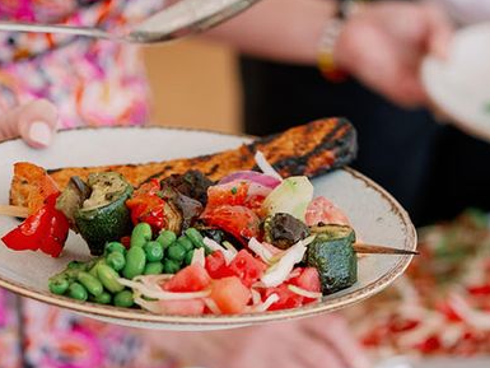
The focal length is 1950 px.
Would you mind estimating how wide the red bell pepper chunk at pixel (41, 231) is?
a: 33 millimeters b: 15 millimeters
a
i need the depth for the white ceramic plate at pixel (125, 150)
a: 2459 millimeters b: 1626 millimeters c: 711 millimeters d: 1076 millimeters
d
